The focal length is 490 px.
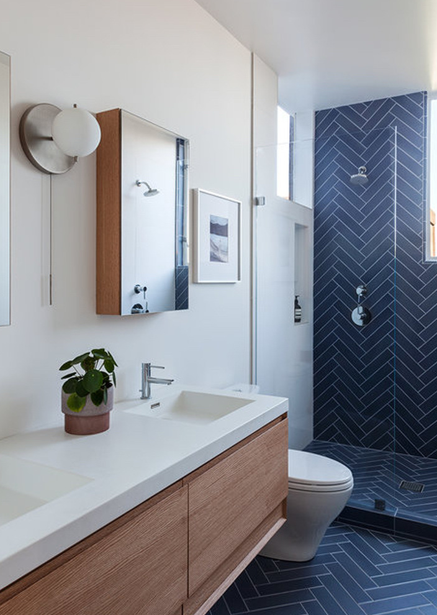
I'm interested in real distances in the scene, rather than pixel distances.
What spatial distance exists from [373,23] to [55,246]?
2210 mm

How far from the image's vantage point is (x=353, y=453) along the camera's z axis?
3.19 meters

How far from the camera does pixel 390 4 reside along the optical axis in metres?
2.55

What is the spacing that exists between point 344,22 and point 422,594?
2.87 meters

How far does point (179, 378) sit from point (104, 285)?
2.34ft

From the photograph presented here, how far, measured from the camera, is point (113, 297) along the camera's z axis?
1.79 metres

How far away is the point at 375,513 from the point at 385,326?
1.07 meters

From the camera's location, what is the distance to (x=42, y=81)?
1585 millimetres

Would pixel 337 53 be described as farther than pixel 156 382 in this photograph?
Yes

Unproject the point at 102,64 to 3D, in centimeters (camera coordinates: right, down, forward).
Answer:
(-43, -89, 184)

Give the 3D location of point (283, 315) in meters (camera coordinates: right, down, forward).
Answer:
(0.42, 0.05, 3.20)

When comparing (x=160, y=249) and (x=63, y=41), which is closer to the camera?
(x=63, y=41)

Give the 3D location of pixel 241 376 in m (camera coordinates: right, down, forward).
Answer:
(0.14, 0.42, 2.96)

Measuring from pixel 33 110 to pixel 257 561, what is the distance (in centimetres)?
221

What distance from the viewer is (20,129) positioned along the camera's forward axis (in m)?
1.50

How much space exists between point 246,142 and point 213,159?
0.47m

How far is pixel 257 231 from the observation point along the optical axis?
309cm

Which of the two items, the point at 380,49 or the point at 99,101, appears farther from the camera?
the point at 380,49

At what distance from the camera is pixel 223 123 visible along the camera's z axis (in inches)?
108

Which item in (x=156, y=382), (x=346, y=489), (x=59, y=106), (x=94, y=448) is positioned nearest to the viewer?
(x=94, y=448)

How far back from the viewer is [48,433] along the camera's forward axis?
4.87 feet

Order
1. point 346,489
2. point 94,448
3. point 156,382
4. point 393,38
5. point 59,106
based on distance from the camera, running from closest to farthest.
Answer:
point 94,448
point 59,106
point 156,382
point 346,489
point 393,38

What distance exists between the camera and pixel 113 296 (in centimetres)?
179
